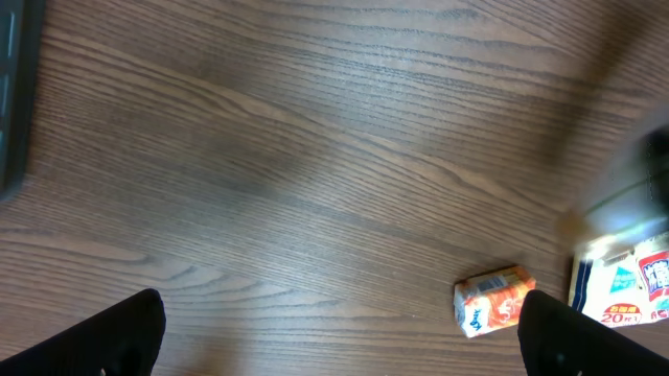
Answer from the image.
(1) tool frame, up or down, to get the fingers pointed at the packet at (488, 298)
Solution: Down
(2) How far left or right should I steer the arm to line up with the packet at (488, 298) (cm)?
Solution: Right by 14.6 centimetres
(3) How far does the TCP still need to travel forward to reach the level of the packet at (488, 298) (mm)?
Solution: 173 millimetres
